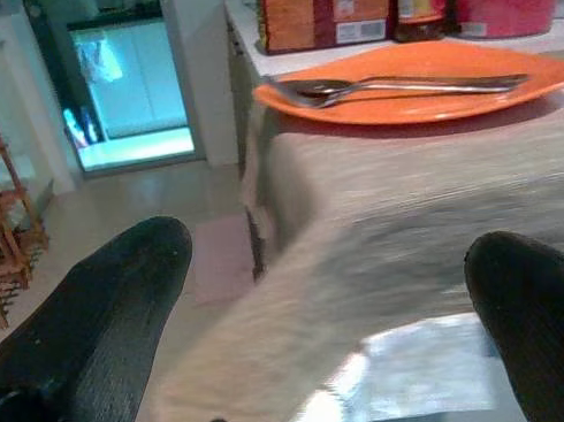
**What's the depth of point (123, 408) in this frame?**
72 mm

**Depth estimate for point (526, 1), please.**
504 mm

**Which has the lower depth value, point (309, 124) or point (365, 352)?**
point (365, 352)

